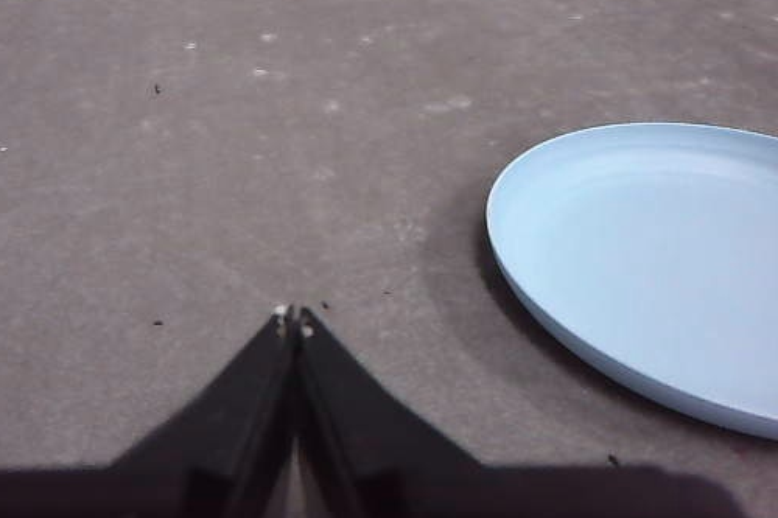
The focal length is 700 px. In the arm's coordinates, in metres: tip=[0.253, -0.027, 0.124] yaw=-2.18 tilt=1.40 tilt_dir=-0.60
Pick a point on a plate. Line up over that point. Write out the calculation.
Plate: pixel (655, 257)
Going straight down, the gripper lands: below the image
Error right in the image ≈ 0.159 m
Error up in the image ≈ 0.161 m
Image right, in the arm's axes = (cos(yaw), sin(yaw)) = (cos(-2.18), sin(-2.18)) = (-0.572, -0.820)
Image up, in the arm's axes = (-sin(yaw), cos(yaw)) = (0.820, -0.572)
Move = error right × image right + error up × image up = 0.159 × (-0.572, -0.820) + 0.161 × (0.820, -0.572) = (0.041, -0.222) m
New position = tip + move = (0.253, -0.027) + (0.041, -0.222) = (0.294, -0.249) m
Distance to move = √(0.041² + (-0.222)²) = 0.226 m
Lined up to begin with (within 0.02 m)? 0.226 ≥ 0.02, so no
